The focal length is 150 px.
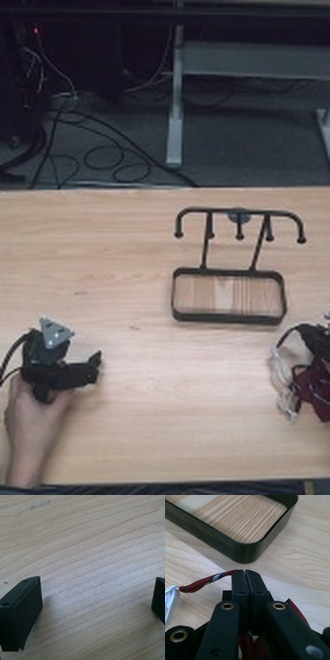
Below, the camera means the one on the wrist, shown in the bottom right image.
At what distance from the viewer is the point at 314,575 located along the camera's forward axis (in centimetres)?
15.1

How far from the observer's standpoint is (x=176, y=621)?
0.387 feet

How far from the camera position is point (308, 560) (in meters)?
0.159

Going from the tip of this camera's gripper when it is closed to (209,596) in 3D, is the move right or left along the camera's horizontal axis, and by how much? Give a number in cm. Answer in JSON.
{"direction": "left", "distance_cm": 3.1}

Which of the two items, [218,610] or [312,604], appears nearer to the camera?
[218,610]

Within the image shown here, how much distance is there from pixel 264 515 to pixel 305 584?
8.8 centimetres

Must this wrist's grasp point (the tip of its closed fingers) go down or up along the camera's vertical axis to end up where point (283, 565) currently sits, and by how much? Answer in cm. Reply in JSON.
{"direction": "up", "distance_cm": 1.8}

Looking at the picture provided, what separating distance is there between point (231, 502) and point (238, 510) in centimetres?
1.6

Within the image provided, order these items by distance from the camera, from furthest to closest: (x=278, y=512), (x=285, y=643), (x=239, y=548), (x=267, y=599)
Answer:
(x=278, y=512) → (x=239, y=548) → (x=267, y=599) → (x=285, y=643)

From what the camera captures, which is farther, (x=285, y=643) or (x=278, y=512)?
(x=278, y=512)

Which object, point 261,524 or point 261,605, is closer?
point 261,605

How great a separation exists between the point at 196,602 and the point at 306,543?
0.131 meters

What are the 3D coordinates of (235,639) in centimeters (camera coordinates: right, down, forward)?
(-0.4, 2.2, 5.2)

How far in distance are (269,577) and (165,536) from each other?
123 mm

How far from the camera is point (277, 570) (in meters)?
0.150

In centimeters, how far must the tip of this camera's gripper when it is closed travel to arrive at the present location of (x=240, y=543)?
3.6

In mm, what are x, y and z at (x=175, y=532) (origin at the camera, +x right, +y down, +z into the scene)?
(-83, -52, 163)

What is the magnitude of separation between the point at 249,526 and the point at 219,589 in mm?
76

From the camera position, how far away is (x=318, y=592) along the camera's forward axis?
14.3 centimetres

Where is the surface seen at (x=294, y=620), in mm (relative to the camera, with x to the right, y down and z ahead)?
(19, 18, 65)

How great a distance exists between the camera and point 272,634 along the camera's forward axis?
70 millimetres

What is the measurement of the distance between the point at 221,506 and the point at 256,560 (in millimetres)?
81

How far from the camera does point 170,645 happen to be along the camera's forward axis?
0.050 m

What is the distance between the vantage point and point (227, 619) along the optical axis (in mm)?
62

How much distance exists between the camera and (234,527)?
0.525 ft

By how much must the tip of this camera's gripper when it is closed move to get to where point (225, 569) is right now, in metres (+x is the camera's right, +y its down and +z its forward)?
(-0.019, -0.014, 0.032)

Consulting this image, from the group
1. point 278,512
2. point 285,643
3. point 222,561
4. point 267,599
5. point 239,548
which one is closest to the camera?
point 285,643
